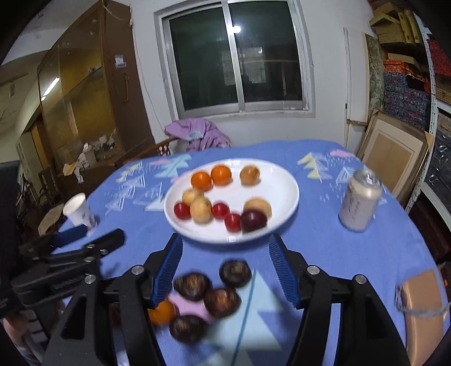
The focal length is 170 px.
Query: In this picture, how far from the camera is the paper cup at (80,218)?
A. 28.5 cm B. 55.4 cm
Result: A
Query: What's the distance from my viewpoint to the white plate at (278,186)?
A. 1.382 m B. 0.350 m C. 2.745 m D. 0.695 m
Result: B
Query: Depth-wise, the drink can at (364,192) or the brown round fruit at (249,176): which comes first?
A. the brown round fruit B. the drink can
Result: B
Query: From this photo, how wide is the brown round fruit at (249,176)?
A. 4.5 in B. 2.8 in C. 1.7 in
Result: C
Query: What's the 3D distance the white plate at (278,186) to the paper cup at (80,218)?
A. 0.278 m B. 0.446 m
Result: B
